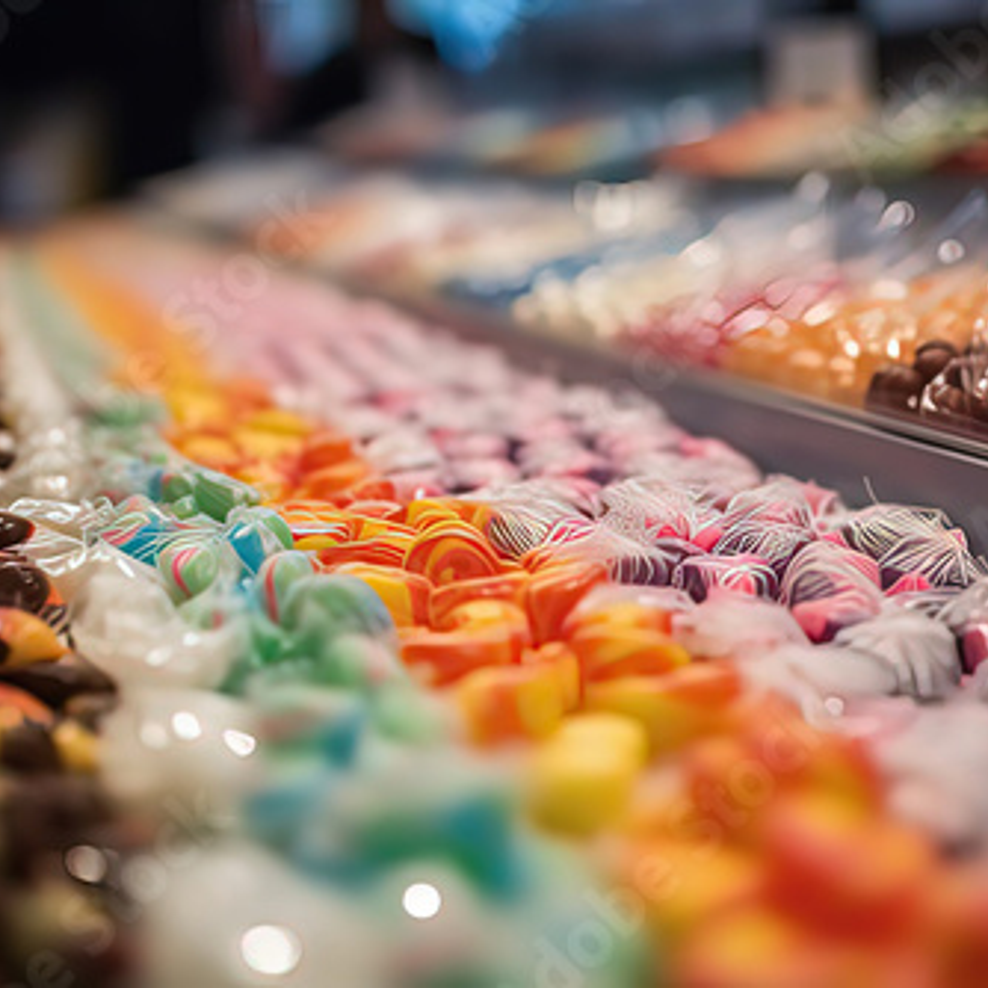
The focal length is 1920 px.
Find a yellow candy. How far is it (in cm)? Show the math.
Location: (670, 702)
Opposite edges: (587, 708), (741, 693)
Size in pixels = sqrt((741 - 587)^2 + (708 - 693)^2) = 155 px
Real size ≈ 2.5 cm
Distance = focal length * real size / size in pixels = 1920 * 2.5 / 155 = 31.0 cm
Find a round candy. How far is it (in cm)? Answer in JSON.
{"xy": [10, 637], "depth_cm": 32.2}
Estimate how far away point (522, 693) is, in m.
0.31
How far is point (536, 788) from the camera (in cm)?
28.5
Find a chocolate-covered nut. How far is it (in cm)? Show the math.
Location: (60, 681)
Opposite edges: (4, 678), (113, 684)
Size in pixels = sqrt((113 - 4)^2 + (684 - 678)^2) = 109 px
Real size ≈ 1.8 cm
Distance = focal length * real size / size in pixels = 1920 * 1.8 / 109 = 31.7 cm
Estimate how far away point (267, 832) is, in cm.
27.9
